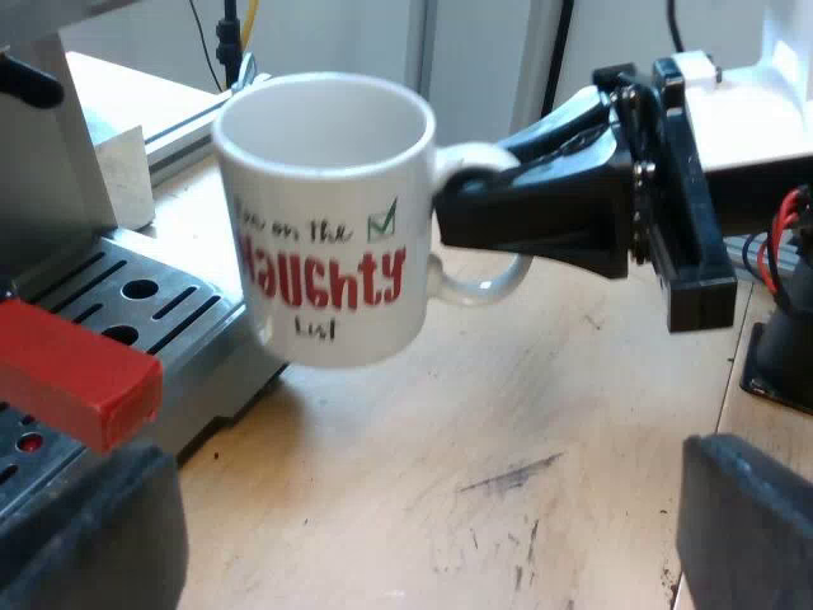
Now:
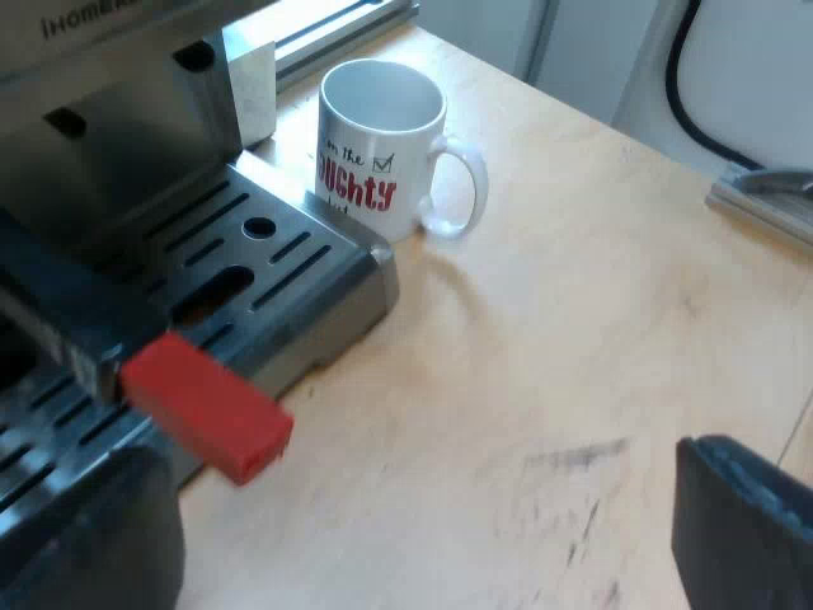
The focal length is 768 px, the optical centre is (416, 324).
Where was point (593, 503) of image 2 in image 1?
[533, 524]
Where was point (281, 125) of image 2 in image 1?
[160, 213]
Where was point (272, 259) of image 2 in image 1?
[156, 315]
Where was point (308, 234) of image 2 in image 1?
[193, 288]
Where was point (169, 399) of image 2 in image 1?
[12, 358]
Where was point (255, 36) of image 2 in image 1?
[123, 120]
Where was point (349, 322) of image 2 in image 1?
[249, 374]
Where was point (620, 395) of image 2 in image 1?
[542, 416]
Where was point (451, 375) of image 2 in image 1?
[366, 420]
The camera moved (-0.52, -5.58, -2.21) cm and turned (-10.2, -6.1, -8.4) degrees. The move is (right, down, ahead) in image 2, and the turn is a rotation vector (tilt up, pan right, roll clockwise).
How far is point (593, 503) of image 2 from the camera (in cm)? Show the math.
In image 1: (533, 524)
Lens distortion: small
Corrected for the turn = (533, 524) rotated by (10.2, 6.1, 8.4) degrees = (593, 406)
Disparity in y = 406 − 503 = -97 px
Pixels from centre = 406 − 324 = 82 px
Depth = (focal length × move down − pixels from centre × move ahead) ÷ disparity = (768 × (-5.58) − 82 × (-2.21)) ÷ (-97) = (-4285.44 − (-181.22)) ÷ (-97) = -4104.22 ÷ (-97) = 42.3 cm
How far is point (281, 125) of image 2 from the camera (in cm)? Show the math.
In image 1: (160, 213)
Lens distortion: small
Corrected for the turn = (160, 213) rotated by (10.2, 6.1, 8.4) degrees = (268, 42)
Disparity in y = 42 − 125 = -83 px
Pixels from centre = 42 − 324 = -282 px
Depth = (focal length × move down − pixels from centre × move ahead) ÷ disparity = (768 × (-5.58) − (-282) × (-2.21)) ÷ (-83) = (-4285.44 − 623.22) ÷ (-83) = -4908.66 ÷ (-83) = 59.1 cm
